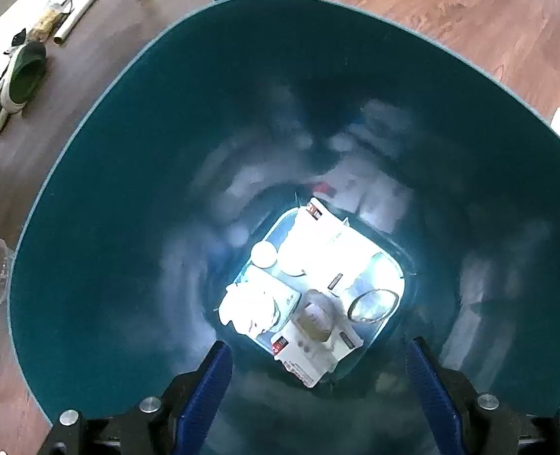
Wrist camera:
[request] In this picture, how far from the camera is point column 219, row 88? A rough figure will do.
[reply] Approximately 171 mm.
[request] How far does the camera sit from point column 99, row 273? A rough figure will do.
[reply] 174 mm, roughly.
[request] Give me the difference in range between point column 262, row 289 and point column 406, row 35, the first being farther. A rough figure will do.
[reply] Depth difference is 249 mm.
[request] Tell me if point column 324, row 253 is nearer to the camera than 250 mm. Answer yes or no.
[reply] no
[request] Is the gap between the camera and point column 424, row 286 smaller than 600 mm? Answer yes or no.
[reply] yes
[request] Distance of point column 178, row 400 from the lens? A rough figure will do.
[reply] Point column 178, row 400 sits about 76 mm away.
